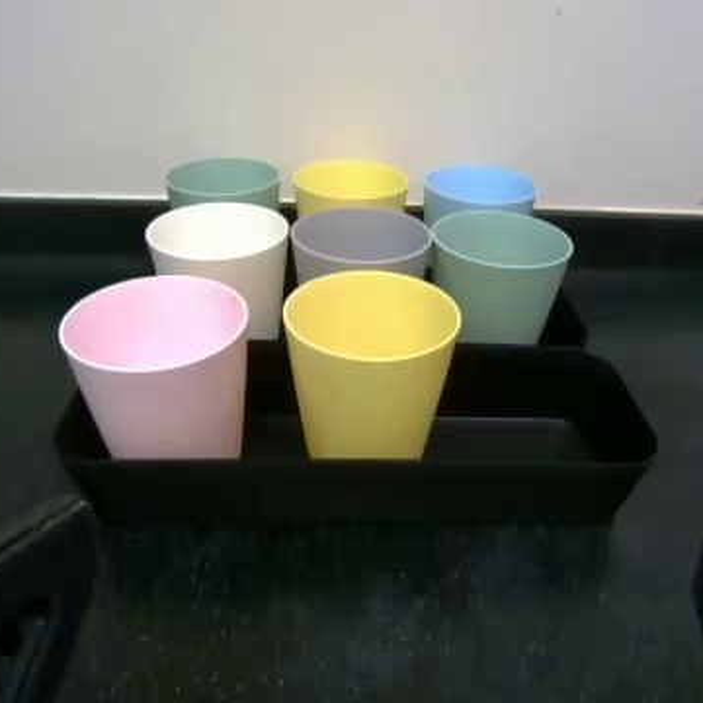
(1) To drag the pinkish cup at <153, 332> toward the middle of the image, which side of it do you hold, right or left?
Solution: right
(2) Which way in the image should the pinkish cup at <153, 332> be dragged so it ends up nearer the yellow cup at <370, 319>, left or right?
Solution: right
